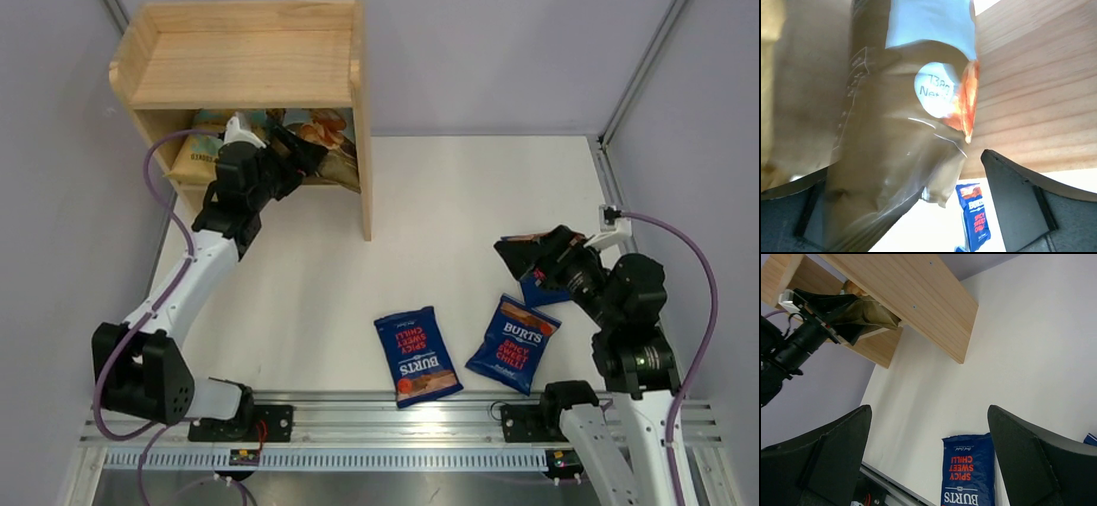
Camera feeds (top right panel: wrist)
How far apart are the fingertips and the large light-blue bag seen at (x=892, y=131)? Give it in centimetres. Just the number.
7.2
